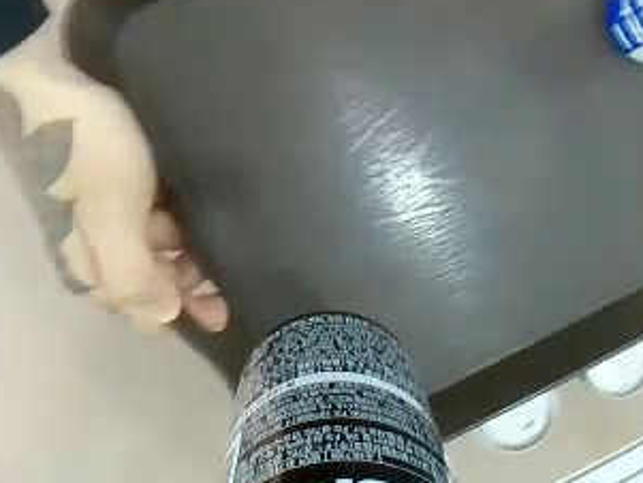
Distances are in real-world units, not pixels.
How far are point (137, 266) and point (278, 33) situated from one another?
157 millimetres

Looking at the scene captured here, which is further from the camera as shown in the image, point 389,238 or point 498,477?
point 498,477

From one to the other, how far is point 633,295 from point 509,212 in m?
0.087

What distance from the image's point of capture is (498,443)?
0.452m

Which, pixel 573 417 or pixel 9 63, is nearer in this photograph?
pixel 9 63

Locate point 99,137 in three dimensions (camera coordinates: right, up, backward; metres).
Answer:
(-0.090, 0.043, -0.304)

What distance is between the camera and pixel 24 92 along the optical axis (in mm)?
311

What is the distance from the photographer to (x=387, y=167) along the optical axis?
0.407m

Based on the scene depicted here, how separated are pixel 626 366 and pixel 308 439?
362mm

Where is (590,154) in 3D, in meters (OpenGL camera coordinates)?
(0.146, 0.049, -0.406)

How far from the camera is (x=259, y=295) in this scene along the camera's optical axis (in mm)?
412

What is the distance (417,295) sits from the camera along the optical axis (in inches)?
16.31

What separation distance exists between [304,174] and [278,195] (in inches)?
0.69

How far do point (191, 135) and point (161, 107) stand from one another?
0.073 ft

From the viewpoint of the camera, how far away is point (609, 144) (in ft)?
1.329

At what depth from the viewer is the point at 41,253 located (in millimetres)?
590

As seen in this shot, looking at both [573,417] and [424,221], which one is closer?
[424,221]

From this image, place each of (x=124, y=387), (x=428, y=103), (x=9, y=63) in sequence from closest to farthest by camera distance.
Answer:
(x=9, y=63) → (x=428, y=103) → (x=124, y=387)

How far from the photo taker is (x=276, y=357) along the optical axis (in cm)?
19.6

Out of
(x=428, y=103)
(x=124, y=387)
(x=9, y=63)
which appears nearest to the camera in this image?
(x=9, y=63)

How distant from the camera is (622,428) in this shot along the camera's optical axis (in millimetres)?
599

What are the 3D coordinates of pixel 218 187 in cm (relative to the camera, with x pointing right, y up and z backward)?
(-5.4, 2.9, -40.7)

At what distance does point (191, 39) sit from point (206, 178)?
7.5cm
